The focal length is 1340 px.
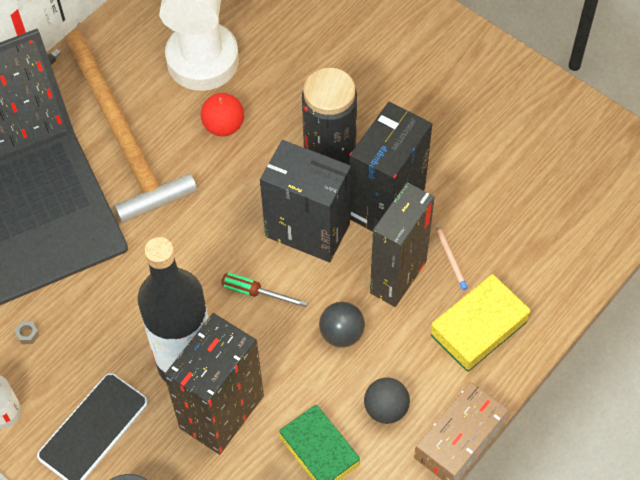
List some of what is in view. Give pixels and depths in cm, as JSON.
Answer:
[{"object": "ball", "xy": [386, 400], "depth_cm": 161.6}, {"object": "bottle", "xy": [169, 304], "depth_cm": 150.2}]

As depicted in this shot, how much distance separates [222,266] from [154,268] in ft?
1.06

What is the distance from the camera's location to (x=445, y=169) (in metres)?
1.84

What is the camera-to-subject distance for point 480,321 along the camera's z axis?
1.69 metres

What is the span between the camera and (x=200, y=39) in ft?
6.01

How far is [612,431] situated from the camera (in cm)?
262.8

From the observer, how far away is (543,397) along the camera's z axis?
8.741 feet

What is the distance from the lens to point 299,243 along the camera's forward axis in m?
1.76

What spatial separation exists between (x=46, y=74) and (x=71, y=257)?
244 mm

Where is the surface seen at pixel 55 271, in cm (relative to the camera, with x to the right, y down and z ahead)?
(-34.7, 4.1, 175.4)

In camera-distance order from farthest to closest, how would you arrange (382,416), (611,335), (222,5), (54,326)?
(611,335)
(222,5)
(54,326)
(382,416)

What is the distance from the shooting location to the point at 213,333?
153.3 cm

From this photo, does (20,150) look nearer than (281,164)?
No

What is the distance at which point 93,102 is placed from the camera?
1898 mm

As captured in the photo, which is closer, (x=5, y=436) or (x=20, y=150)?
(x=5, y=436)

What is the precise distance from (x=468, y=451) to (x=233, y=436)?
0.29 metres

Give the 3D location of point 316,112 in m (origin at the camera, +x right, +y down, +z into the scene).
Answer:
(-0.005, -0.165, 1.724)

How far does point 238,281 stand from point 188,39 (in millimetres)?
353
